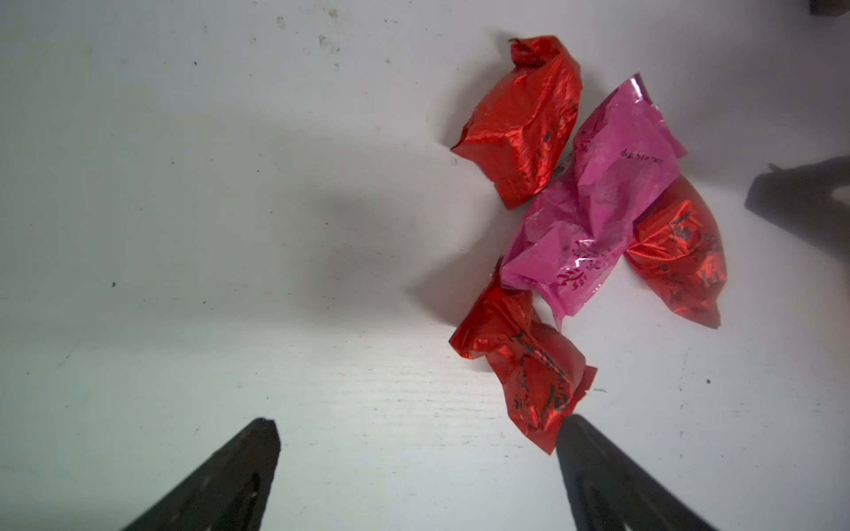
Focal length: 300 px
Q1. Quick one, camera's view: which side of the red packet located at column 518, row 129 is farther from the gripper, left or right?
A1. right

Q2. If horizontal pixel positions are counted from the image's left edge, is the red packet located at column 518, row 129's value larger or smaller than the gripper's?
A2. larger

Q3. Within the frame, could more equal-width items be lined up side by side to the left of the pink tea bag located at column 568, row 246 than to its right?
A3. yes

